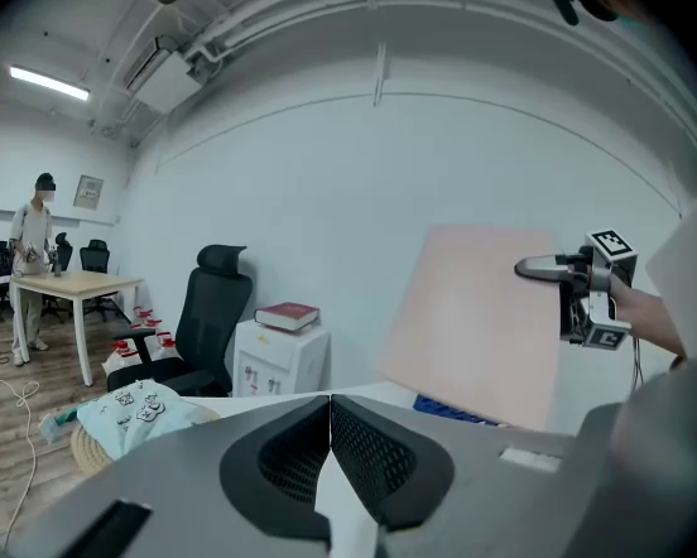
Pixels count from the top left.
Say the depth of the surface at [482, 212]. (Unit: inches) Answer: 28.5 inches.
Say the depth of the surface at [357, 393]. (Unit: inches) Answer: 20.4 inches.
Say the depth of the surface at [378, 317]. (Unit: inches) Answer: 32.6 inches.
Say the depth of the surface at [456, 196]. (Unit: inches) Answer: 29.9 inches.
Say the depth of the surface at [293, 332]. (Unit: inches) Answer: 27.2 inches.
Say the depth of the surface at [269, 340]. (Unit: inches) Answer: 25.0 inches.
